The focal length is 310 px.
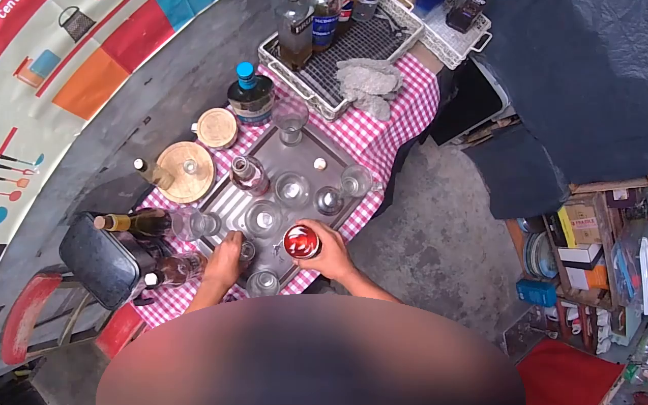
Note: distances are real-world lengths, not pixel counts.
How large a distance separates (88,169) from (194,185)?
0.281 m

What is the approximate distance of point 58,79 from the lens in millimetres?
286

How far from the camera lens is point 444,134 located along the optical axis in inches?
60.65

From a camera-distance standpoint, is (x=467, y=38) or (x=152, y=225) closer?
(x=152, y=225)

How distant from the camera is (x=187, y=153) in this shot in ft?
2.409

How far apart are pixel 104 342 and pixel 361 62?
4.444ft

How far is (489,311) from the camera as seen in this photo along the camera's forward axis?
1.679 meters

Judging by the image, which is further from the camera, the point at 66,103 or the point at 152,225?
the point at 152,225

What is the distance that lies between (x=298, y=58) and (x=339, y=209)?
1.329 ft

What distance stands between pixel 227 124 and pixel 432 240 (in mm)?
1292

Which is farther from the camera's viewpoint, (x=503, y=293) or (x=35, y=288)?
(x=503, y=293)

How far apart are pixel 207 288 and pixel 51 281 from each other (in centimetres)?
48.3

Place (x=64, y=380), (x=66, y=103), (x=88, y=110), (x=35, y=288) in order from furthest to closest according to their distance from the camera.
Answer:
(x=64, y=380) → (x=35, y=288) → (x=88, y=110) → (x=66, y=103)

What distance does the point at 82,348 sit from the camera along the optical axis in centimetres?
124.9

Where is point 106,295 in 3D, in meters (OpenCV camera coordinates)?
(-0.430, 0.196, 0.499)

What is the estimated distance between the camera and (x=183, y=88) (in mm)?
593

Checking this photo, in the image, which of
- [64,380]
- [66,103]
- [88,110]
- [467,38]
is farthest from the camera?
[64,380]

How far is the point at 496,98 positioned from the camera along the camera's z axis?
1103 mm

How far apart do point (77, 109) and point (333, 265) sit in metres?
0.564

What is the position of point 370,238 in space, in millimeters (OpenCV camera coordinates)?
(238, 181, 1567)

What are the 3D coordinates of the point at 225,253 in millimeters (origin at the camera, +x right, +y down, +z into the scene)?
(-202, 108, 620)

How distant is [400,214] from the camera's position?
1.623 m

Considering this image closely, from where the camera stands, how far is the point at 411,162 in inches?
63.99
